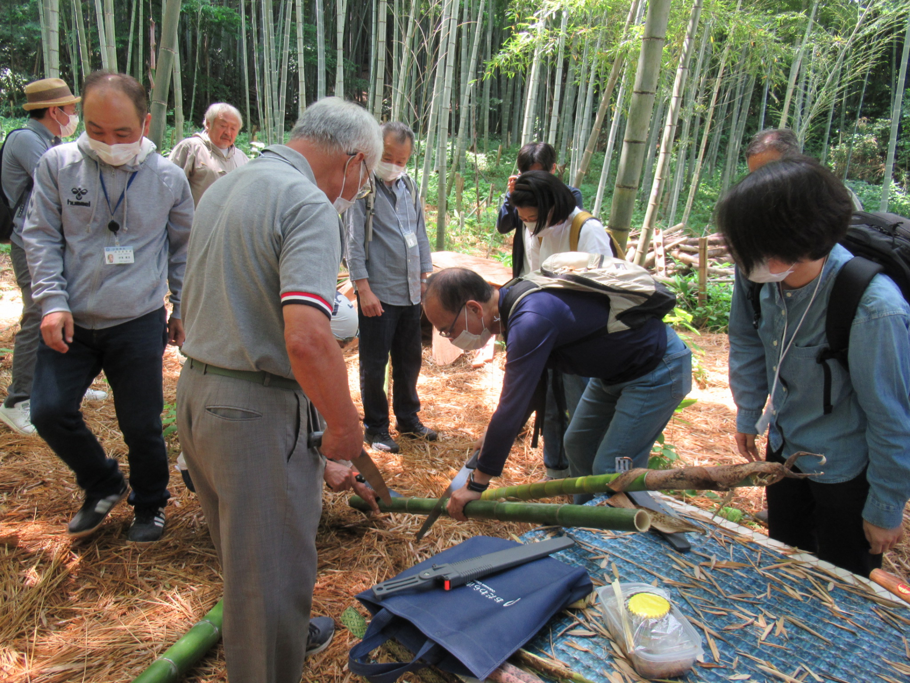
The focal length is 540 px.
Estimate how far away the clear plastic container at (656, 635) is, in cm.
138.7
